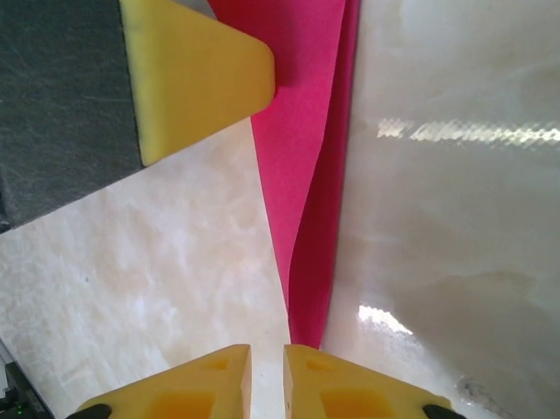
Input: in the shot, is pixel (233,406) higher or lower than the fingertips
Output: lower
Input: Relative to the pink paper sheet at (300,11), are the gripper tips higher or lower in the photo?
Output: lower
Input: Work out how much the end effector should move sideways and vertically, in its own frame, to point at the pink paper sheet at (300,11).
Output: right by 0.3 in, up by 3.0 in
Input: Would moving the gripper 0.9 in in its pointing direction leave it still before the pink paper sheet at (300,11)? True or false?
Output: true
